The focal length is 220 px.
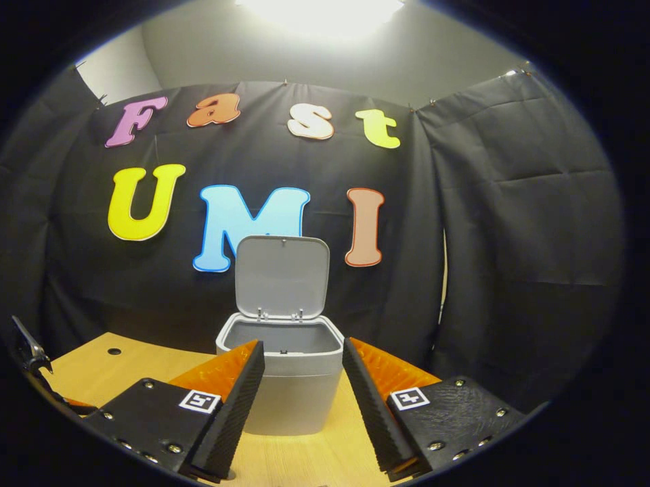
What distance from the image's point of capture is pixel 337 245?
2.266ft

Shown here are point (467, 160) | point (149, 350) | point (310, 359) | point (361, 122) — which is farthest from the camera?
point (361, 122)

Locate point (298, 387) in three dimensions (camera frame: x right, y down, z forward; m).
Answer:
(-0.032, 0.239, 0.247)

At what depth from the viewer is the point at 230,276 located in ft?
1.910

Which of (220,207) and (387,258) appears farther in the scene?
(387,258)

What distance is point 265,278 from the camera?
422mm

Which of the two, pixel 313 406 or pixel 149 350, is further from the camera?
pixel 149 350

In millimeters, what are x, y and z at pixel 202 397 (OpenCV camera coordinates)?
(-48, 72, 55)

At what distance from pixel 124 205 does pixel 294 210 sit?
59.5 cm

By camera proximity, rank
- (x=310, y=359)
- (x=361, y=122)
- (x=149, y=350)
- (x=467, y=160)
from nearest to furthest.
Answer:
(x=310, y=359), (x=149, y=350), (x=467, y=160), (x=361, y=122)

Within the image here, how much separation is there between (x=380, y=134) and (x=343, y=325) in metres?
0.888

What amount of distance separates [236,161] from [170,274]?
1.521 ft

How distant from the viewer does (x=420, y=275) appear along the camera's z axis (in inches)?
30.20

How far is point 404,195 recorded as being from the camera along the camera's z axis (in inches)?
31.12

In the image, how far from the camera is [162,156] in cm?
54.5

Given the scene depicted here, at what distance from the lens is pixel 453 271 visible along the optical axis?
2.278 ft

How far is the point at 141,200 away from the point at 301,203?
0.544m

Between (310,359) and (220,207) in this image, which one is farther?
(220,207)

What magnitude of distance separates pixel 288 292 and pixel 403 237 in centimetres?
53.8

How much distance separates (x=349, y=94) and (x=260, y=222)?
2.816 feet

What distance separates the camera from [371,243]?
734mm

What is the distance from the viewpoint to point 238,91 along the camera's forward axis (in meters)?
0.663

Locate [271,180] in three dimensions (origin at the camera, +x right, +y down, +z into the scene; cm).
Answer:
(-16.7, -22.8, 64.3)
